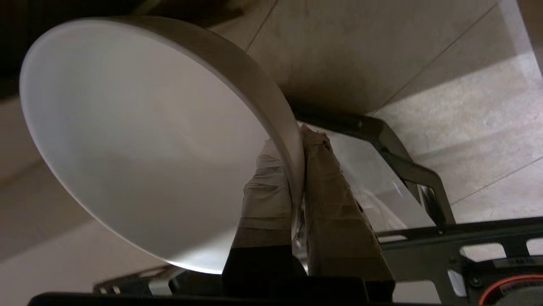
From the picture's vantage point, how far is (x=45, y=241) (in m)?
0.835

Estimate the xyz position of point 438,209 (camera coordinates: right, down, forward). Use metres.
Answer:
(0.293, 0.097, 0.482)

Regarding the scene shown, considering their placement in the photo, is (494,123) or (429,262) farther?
(494,123)

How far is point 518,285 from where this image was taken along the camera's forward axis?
228 mm

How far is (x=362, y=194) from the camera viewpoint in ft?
1.482

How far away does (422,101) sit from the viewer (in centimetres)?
59.0

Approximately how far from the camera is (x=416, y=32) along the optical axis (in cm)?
53.1

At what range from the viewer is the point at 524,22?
465mm

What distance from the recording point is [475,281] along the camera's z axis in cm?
25.0

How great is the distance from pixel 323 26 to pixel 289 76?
13.1 centimetres

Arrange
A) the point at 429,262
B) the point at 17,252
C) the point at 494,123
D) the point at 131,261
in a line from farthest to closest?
the point at 131,261 → the point at 17,252 → the point at 494,123 → the point at 429,262

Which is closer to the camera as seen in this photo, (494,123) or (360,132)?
(360,132)

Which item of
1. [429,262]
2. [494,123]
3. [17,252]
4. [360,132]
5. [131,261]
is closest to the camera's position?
[429,262]

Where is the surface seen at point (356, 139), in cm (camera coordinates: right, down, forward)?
(13.0, -2.4, 43.0)

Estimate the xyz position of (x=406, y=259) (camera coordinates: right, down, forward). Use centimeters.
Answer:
(13.7, 10.8, 27.9)

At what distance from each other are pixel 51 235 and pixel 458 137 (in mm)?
1177

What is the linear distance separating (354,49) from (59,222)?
1.005 meters

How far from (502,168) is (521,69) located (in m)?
0.230

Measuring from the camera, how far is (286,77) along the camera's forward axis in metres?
0.653

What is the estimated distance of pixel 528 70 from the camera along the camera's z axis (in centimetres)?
50.8

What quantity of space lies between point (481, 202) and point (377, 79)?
418 millimetres

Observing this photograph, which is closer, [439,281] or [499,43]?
[439,281]

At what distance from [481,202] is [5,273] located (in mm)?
1302
